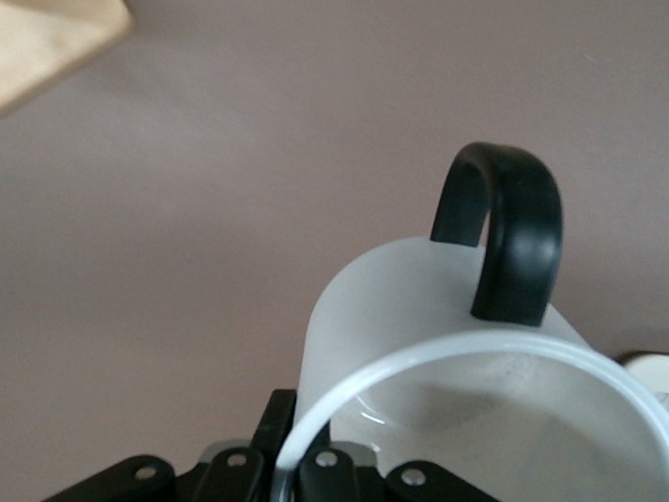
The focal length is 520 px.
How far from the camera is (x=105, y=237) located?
45.1 cm

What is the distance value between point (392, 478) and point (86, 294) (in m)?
0.41

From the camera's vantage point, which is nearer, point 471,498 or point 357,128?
point 471,498

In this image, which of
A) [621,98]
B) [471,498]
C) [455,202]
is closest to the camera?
[471,498]

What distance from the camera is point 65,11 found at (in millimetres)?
420

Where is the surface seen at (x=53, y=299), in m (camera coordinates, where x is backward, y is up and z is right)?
(-0.459, -0.043, -0.250)

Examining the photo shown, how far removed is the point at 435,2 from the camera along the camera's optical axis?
41.6cm

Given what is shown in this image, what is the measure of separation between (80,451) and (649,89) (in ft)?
1.91

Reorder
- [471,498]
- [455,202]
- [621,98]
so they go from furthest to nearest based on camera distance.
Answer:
1. [621,98]
2. [455,202]
3. [471,498]

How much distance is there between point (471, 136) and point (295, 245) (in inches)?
6.78

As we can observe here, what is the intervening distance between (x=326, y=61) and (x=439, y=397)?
313mm

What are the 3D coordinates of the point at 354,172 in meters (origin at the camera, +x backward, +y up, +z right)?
(-0.436, 0.065, 0.017)

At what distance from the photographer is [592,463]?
0.15 m

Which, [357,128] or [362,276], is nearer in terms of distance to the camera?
[362,276]

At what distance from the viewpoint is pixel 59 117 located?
0.44 metres

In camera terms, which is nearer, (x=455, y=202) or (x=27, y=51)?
(x=455, y=202)

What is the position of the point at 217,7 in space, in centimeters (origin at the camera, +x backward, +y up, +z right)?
(-42.3, 20.1, -9.7)

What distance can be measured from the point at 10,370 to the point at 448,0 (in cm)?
49.9

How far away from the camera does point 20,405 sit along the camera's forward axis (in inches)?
18.60

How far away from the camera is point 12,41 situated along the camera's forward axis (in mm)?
423

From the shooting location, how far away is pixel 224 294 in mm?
453

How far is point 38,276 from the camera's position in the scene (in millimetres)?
457

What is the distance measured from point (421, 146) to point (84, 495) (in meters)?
0.38
